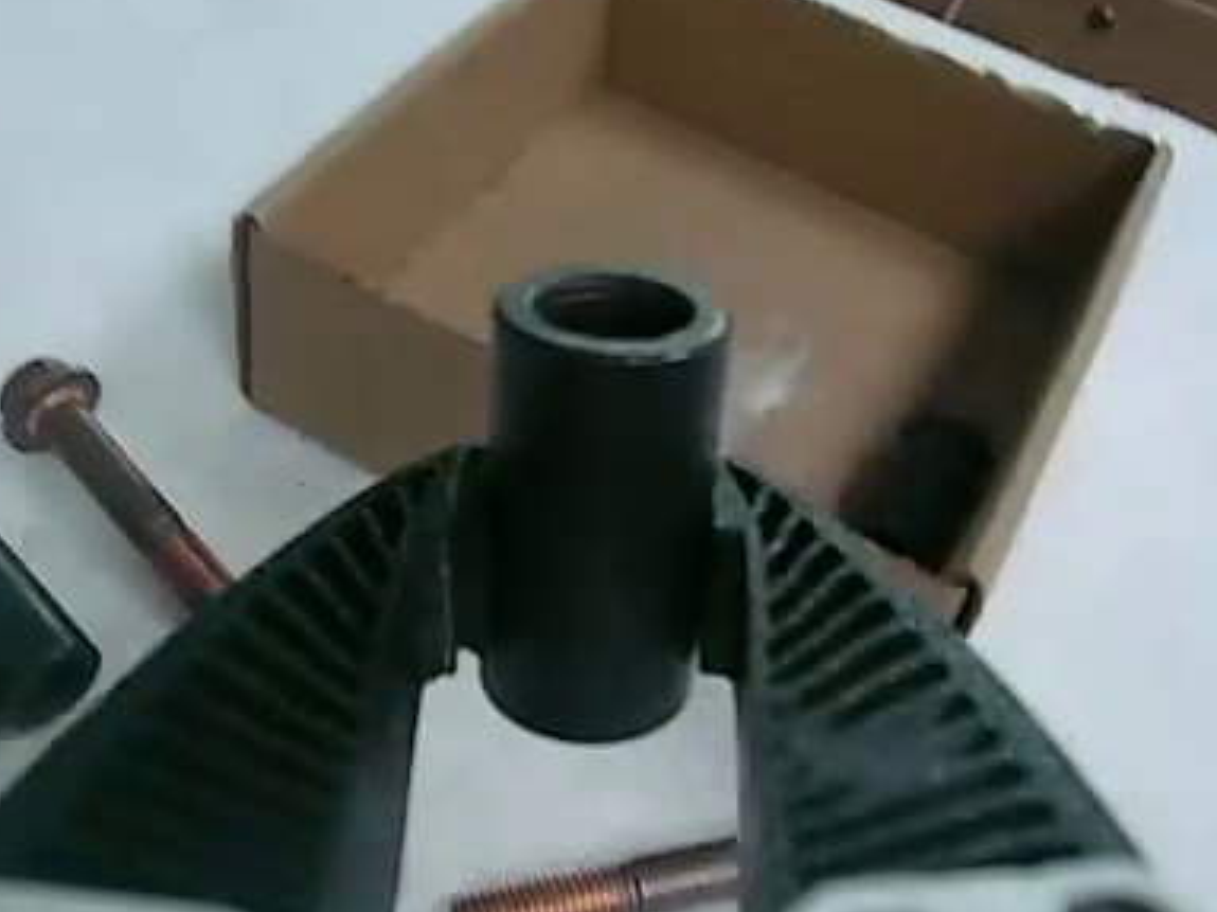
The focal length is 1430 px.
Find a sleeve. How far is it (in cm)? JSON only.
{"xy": [605, 471], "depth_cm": 11.9}
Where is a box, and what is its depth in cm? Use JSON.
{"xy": [370, 319], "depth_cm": 27.3}
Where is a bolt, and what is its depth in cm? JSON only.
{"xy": [119, 471], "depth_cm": 27.4}
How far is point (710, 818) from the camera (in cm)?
25.5
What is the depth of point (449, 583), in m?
0.123
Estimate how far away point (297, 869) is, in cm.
8.2
